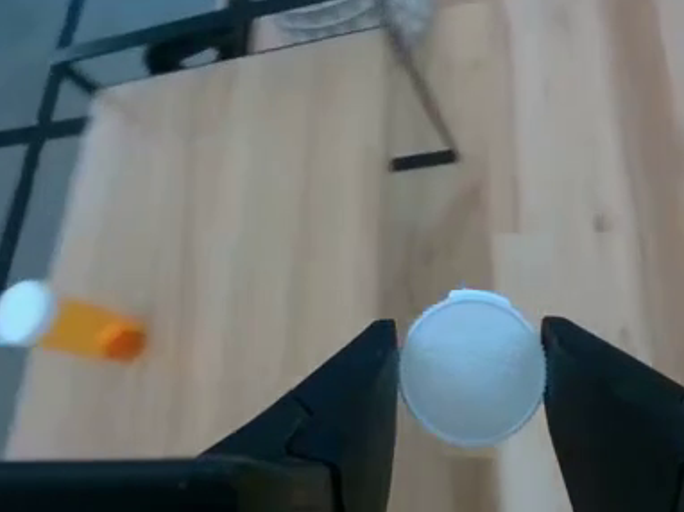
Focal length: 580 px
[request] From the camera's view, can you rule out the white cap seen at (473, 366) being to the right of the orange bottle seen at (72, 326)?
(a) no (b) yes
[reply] a
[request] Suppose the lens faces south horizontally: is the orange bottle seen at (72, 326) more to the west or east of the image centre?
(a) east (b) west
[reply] a
